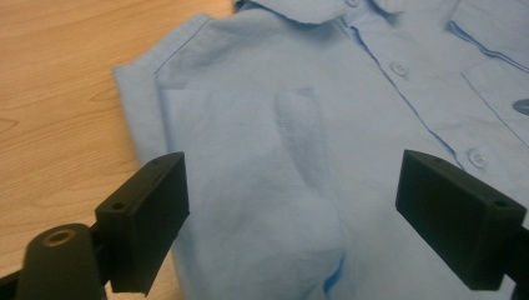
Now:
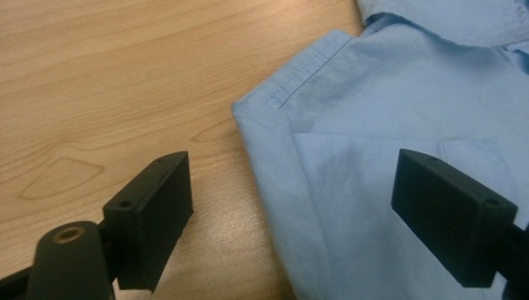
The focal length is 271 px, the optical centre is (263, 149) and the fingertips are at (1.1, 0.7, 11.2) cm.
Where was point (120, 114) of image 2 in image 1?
[32, 83]
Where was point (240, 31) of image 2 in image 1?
[136, 18]
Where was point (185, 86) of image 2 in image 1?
[87, 61]
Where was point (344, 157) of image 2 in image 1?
[201, 105]
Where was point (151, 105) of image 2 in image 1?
[59, 76]
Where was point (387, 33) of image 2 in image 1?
[241, 14]
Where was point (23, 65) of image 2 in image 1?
out of view
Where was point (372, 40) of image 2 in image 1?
[227, 20]
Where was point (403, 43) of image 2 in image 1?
[256, 22]
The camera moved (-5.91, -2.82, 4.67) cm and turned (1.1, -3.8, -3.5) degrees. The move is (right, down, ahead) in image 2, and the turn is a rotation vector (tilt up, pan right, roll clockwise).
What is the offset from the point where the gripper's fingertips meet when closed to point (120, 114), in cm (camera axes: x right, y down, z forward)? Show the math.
Same point in image 1: (32, 83)
Lens distortion: small
Corrected for the turn = (32, 83) rotated by (-1.1, 3.8, 3.5) degrees = (66, 79)
Shift in x = 66 - 120 = -54 px
Pixels from centre = 66 - 263 = -197 px
Depth = (focal length · move right - pixels from centre · move ahead) / shift = (271 · (-5.91) - (-197) · 4.67) / (-54) = (-1601.61 - (-919.99)) / (-54) = -681.62 / (-54) = 12.6 cm
Right of the camera = (x - centre x) · depth / focal length = (120 - 263) · 12.6 / 271 = -6.6 cm
Down from the camera = (y - centre y) · depth / focal length = (114 - 149) · 12.6 / 271 = -1.6 cm
From the fingertips = (right, down, depth) - fingertips = (-6.6, -1.6, 12.6) - (1.1, 0.7, 11.2) = (-7.7, -2.3, 1.4) cm
Is that point where the fingertips would close? no
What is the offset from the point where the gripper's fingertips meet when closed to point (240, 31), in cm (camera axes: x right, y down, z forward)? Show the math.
Same point in image 1: (136, 18)
Lens distortion: small
Corrected for the turn = (136, 18) rotated by (-1.1, 3.8, 3.5) degrees = (166, 21)
Shift in x = 166 - 240 = -74 px
Pixels from centre = 166 - 263 = -97 px
Depth = (focal length · move right - pixels from centre · move ahead) / shift = (271 · (-5.91) - (-97) · 4.67) / (-74) = (-1601.61 - (-452.99)) / (-74) = -1148.62 / (-74) = 15.5 cm
Right of the camera = (x - centre x) · depth / focal length = (240 - 263) · 15.5 / 271 = -1.3 cm
Down from the camera = (y - centre y) · depth / focal length = (31 - 149) · 15.5 / 271 = -6.7 cm
From the fingertips = (right, down, depth) - fingertips = (-1.3, -6.7, 15.5) - (1.1, 0.7, 11.2) = (-2.4, -7.4, 4.3) cm
Is that point where the fingertips would close? no
